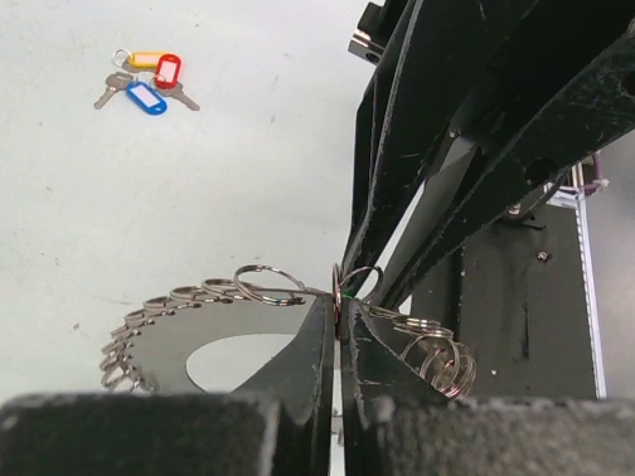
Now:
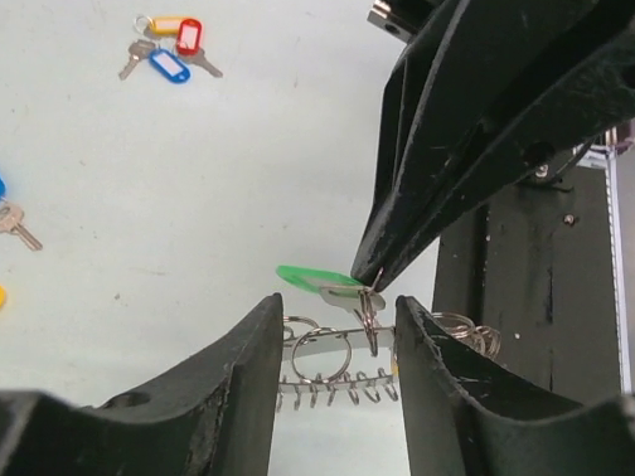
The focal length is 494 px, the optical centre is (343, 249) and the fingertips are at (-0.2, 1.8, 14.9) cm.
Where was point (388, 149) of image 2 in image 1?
[363, 173]
